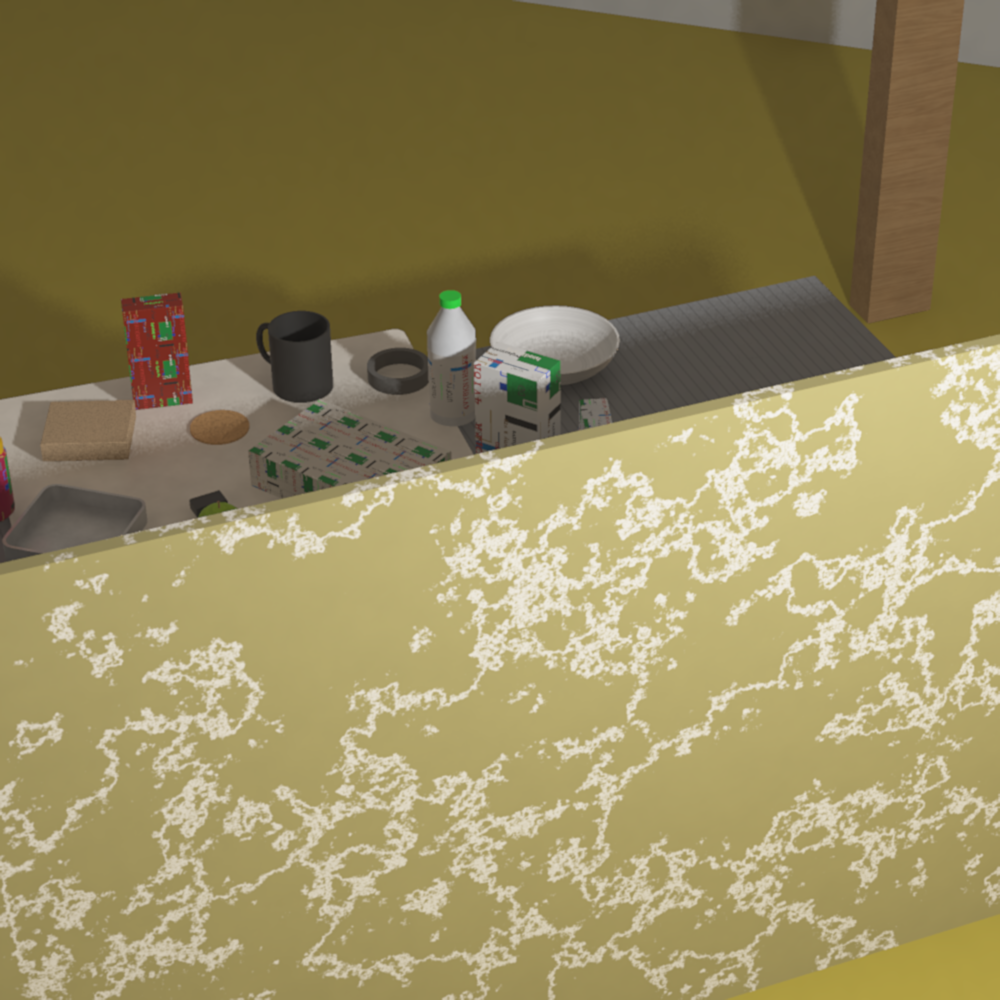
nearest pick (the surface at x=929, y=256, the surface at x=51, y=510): the surface at x=51, y=510
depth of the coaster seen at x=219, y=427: 3.36 m
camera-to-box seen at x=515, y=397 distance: 3.20 m
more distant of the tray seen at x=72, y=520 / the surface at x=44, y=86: the surface at x=44, y=86
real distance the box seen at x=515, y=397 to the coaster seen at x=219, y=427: 0.45 m
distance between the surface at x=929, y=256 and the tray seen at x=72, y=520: 2.23 m
